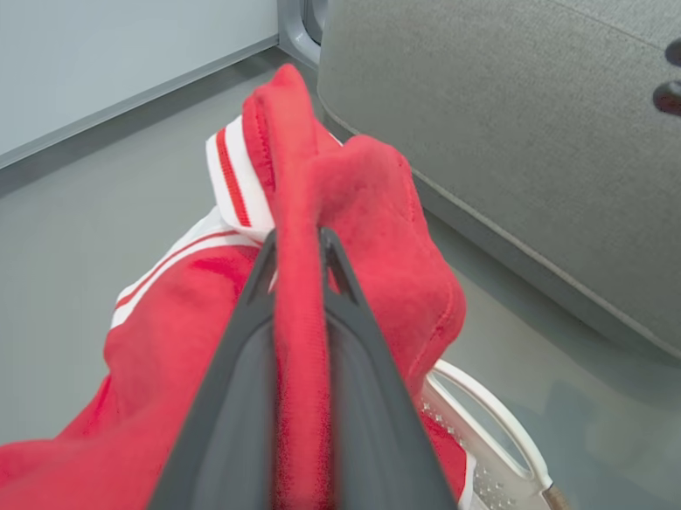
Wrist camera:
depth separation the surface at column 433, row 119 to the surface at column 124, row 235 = 11 centimeters
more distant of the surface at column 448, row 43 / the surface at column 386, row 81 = the surface at column 386, row 81
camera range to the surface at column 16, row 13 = 42 centimeters
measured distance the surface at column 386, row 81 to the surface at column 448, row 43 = 8 centimeters
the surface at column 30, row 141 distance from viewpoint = 53 centimeters
